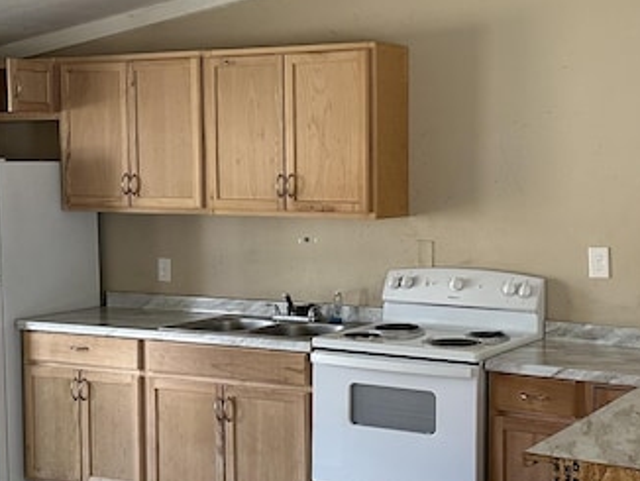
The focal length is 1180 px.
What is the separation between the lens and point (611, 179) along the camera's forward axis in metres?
4.43

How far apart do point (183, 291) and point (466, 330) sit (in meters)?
1.54

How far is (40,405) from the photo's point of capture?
5409mm

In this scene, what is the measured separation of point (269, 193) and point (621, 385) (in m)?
1.74

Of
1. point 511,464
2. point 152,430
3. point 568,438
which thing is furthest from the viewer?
point 152,430

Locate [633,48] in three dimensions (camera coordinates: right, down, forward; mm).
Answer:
(1165, -716, 4345)

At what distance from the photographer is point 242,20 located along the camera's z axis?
5.29 metres

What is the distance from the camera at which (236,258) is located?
5.45 m

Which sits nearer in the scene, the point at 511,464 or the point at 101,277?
the point at 511,464

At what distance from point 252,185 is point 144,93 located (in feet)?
2.30

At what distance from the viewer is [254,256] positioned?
17.7ft

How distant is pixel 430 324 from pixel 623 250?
86cm

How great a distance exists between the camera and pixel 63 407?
533cm

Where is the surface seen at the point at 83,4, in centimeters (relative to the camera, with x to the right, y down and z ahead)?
(-105, -104, 530)

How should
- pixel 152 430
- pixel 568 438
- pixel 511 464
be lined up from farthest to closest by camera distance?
pixel 152 430 → pixel 511 464 → pixel 568 438

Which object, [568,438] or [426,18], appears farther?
[426,18]

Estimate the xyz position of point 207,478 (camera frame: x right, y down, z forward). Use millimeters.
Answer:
(-464, 981, 4934)

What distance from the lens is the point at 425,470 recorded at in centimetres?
427

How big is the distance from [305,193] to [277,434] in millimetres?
978

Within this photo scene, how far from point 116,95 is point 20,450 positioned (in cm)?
166

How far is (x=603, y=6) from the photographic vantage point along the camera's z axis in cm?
440

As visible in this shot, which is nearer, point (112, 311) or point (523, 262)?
point (523, 262)

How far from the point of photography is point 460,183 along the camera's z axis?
4798mm
